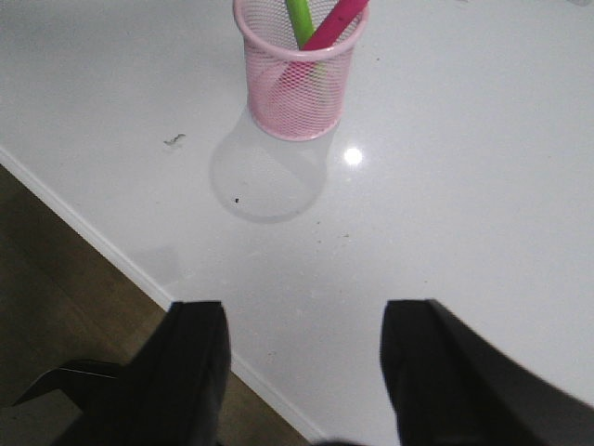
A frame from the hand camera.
Operator: The point at x=296, y=124 or the point at x=568, y=85: which one is farther away from the camera?
Robot: point at x=568, y=85
Operator: The point at x=18, y=306 is less than 0.7 metres from camera, true? (yes/no)
Robot: No.
Operator: Say which is more distant from the camera: the point at x=17, y=268 or the point at x=480, y=110.
Robot: point at x=17, y=268
